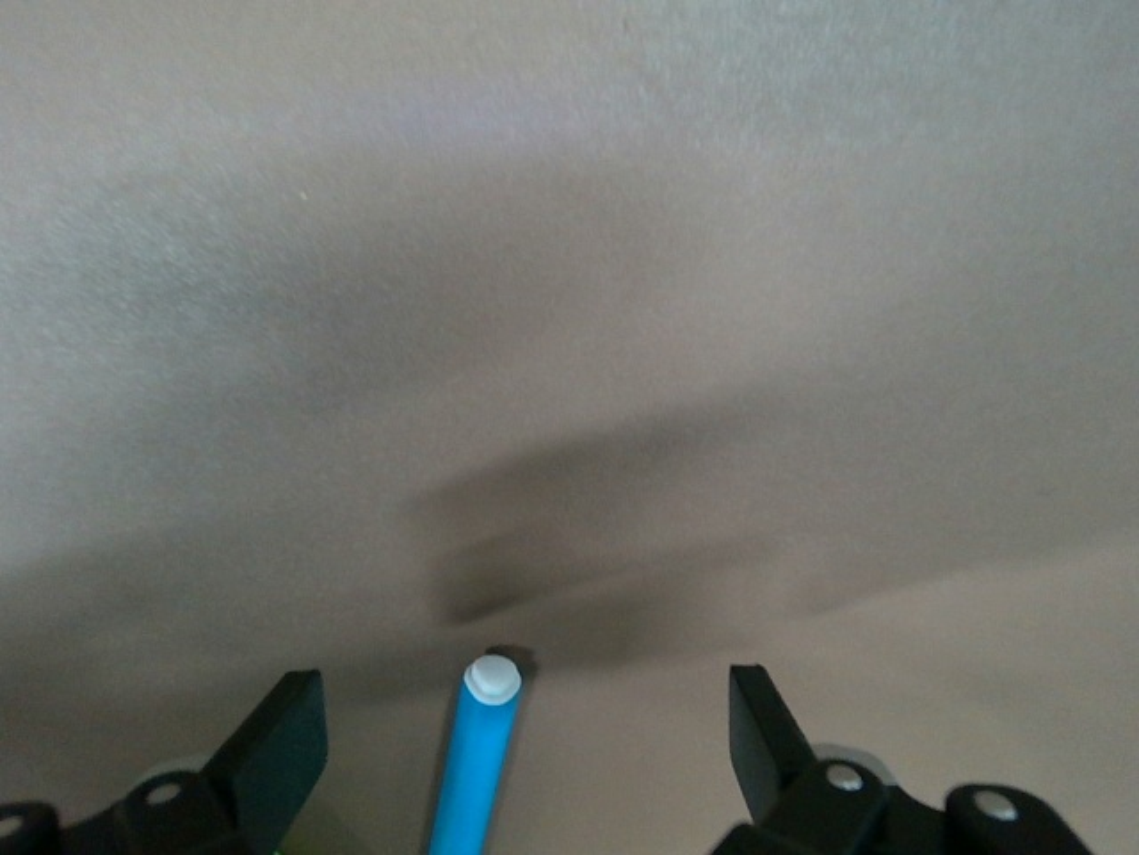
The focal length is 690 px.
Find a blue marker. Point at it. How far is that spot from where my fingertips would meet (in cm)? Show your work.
Where the fingertips would meet: at (528, 681), depth ~ 16.4 cm
Blue marker: at (492, 681), depth ~ 18.1 cm
Forward = object depth - fingertip depth = 18.1 - 16.4 = 1.7 cm
Right of the fingertips ~ -1.1 cm
Down from the fingertips ~ 0.6 cm
Straight-line distance = sqrt(forward**2 + right**2 + down**2) = sqrt(1.7**2 + (-1.1)**2 + 0.6**2) = 2.1 cm
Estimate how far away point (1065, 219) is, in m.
0.14
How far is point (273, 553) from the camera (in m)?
0.18
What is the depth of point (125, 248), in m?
0.15
